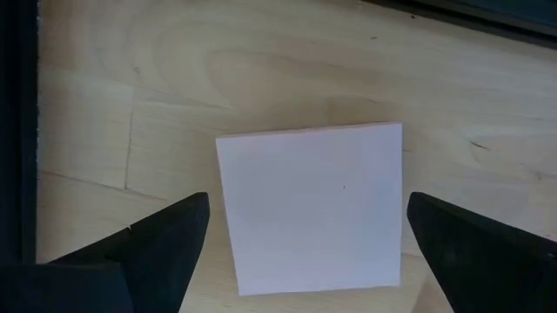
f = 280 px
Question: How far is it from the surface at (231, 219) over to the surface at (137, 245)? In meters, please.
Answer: 0.061m.

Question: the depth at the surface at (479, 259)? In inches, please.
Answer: 2.8in.

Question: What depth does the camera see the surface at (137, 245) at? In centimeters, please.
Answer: 6.5cm.

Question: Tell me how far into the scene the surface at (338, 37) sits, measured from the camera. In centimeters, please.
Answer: 10.7cm.

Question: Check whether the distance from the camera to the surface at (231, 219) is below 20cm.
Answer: Yes.

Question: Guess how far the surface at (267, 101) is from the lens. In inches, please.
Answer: 4.5in.

